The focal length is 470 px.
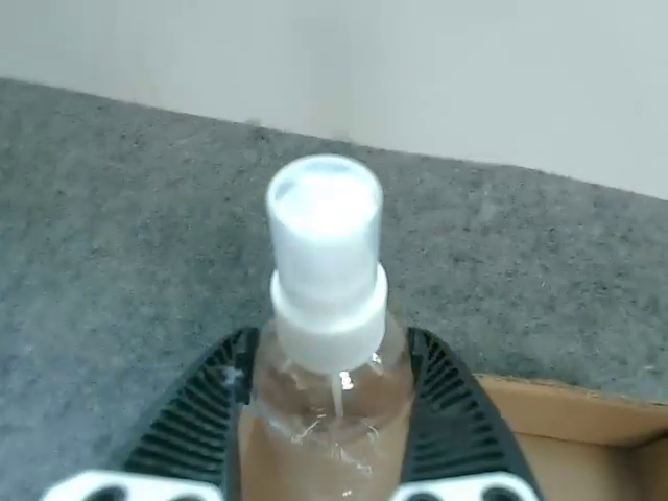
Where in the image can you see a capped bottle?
(325,261)

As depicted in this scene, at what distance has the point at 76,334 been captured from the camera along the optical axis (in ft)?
0.761

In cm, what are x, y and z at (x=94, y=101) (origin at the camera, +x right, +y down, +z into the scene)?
(-18.3, -10.9, 34.4)

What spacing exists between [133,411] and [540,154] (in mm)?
244

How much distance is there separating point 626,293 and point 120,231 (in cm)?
26.8

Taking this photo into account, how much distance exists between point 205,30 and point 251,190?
0.310ft

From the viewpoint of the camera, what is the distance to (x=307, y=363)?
10.7cm

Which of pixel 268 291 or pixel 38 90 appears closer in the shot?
pixel 268 291

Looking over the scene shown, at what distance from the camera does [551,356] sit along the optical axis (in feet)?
0.688

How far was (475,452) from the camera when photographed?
83 millimetres

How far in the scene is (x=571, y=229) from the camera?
24.8 centimetres

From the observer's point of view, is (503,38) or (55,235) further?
(55,235)

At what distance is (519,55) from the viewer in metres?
0.224

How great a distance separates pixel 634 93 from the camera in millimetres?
220

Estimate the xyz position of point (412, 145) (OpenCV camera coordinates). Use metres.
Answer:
(0.041, -0.065, 0.288)

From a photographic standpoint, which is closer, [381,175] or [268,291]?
[268,291]

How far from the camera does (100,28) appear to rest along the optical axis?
29.9 centimetres

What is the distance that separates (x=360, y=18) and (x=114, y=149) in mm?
184
